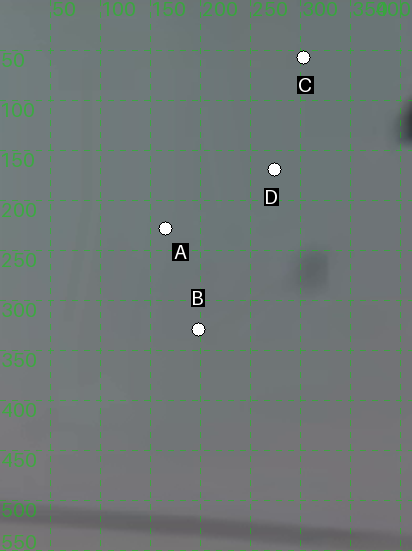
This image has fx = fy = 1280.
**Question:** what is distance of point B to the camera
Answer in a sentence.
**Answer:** Point B lies at roughly 39 inches from the camera.

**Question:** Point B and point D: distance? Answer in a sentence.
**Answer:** distance from point B to point D is roughly 6 inches

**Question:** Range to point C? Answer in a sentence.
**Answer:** From where the picture was taken, point C is about 36 inches away.

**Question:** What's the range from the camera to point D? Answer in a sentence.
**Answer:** The distance from the camera to point D comes out to 37 inches.

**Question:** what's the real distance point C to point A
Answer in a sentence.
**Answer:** Measured point to point, point C and point A are 7 inches apart.

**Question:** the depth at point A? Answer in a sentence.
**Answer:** Relative to the camera, point A sits at a depth of 38 inches.

